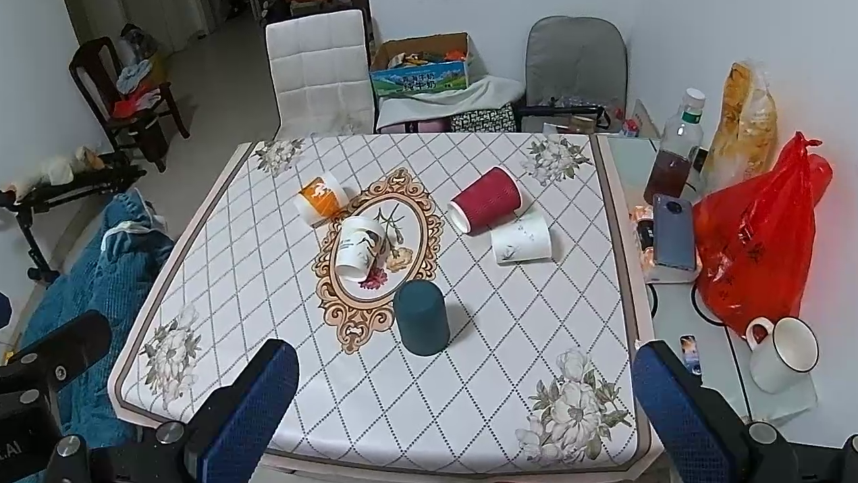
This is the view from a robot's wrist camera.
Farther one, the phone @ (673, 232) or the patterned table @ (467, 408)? the phone
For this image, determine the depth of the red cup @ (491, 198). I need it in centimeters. 74.6 centimeters
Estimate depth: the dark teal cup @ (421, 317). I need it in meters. 0.547 meters
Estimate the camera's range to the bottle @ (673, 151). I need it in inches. 28.7 inches
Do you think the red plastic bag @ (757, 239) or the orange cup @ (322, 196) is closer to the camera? the red plastic bag
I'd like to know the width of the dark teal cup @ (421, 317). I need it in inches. 2.8 inches
